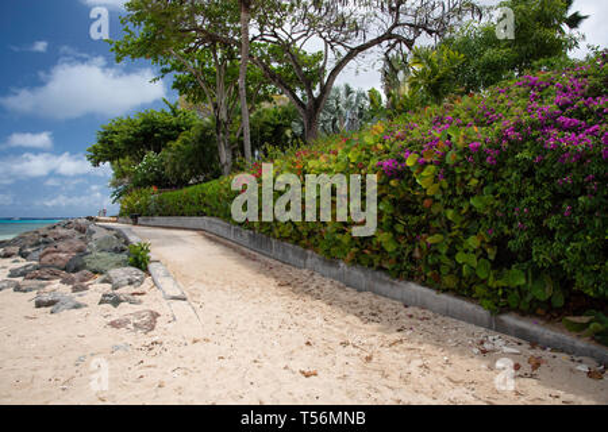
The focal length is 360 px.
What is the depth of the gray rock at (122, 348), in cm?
319.9
